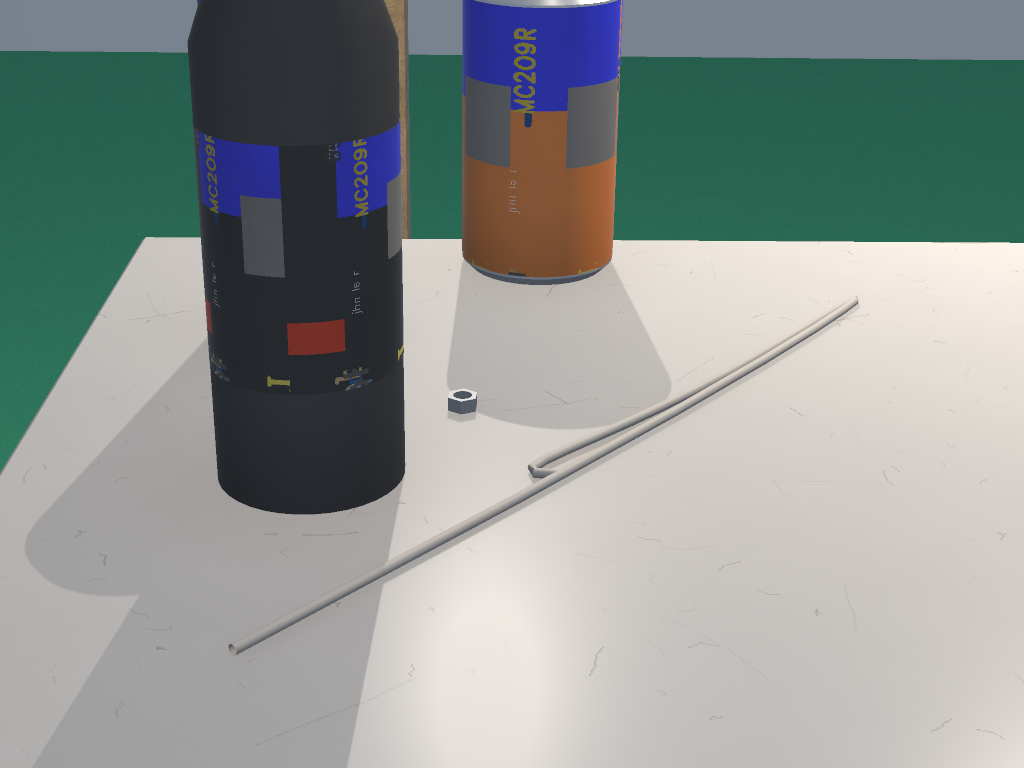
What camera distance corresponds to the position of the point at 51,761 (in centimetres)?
36.6

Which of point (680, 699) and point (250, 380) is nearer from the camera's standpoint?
point (680, 699)

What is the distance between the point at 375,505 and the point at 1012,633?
190 millimetres

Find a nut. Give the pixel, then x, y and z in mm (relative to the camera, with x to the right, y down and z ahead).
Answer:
(462, 401), at (-17, 6, 543)

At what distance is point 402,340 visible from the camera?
48.4 cm

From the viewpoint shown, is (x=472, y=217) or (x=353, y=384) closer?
(x=353, y=384)

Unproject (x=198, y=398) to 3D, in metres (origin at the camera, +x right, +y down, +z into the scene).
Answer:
(-0.111, 0.005, 0.554)

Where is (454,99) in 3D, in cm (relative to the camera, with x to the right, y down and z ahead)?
(-15.8, -78.4, 431.3)

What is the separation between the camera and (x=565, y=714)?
0.39m

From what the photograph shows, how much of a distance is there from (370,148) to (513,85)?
198 millimetres

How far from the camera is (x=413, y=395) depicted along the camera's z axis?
0.56 metres

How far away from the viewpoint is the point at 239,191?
1.441ft

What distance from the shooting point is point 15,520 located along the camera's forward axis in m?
0.47

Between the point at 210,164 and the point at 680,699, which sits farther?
the point at 210,164

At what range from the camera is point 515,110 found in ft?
2.07

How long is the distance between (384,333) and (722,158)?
11.212 feet

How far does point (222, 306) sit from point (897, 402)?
0.806ft

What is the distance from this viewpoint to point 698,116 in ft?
13.70
